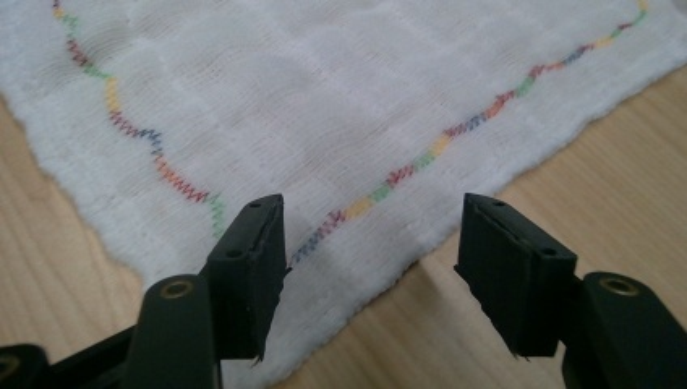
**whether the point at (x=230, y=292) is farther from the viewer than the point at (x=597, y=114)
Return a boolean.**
False

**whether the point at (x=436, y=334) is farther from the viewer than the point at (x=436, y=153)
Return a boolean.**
False

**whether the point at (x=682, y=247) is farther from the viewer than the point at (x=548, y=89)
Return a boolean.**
False

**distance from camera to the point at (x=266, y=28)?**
Approx. 15.3 centimetres

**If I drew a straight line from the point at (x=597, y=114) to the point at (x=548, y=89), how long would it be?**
Approx. 2.3 centimetres

